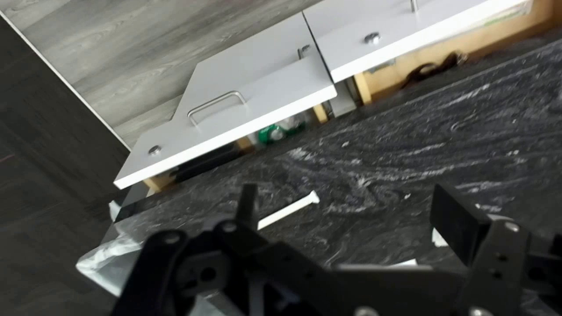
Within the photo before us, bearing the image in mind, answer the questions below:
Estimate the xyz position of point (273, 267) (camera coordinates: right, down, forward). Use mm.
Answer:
(-3, 29, 87)

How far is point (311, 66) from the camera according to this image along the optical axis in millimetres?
546

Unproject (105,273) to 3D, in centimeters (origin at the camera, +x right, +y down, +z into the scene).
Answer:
(-44.4, 28.5, 80.4)

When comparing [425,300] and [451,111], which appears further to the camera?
[451,111]

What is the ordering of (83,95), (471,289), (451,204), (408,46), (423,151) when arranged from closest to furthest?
(471,289) → (451,204) → (408,46) → (423,151) → (83,95)

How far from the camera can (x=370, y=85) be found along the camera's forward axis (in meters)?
0.55

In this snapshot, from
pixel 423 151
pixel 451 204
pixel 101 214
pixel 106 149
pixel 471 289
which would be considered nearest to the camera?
pixel 471 289

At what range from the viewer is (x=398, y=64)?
0.53 metres

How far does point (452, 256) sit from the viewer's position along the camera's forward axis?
65.8 centimetres

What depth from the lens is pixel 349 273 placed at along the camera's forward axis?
89 mm

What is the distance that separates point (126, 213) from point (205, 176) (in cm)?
15.6

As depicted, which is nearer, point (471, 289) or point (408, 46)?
point (471, 289)

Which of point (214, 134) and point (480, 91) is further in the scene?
point (214, 134)

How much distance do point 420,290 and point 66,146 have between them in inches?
68.24

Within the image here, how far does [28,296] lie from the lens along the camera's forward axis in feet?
6.91

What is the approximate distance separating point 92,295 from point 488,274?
2612 mm

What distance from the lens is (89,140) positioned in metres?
1.46

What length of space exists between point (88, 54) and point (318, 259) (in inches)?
45.46

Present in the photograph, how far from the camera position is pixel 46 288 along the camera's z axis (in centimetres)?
207.5

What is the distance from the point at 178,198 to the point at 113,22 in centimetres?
95.3

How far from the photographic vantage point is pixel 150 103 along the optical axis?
1.35 meters

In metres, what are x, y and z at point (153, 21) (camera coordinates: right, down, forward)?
(-0.466, -0.495, 1.154)

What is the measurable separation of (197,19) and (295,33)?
0.43 m
